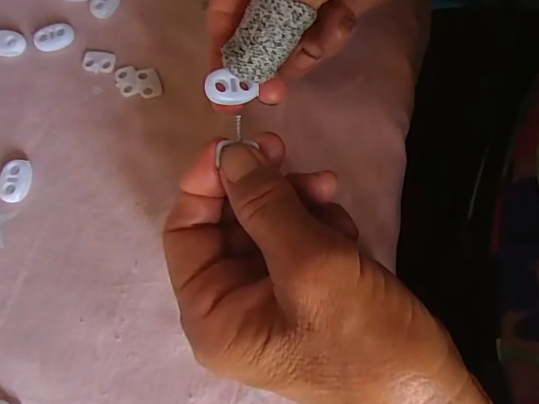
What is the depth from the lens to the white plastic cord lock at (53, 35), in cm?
27.0
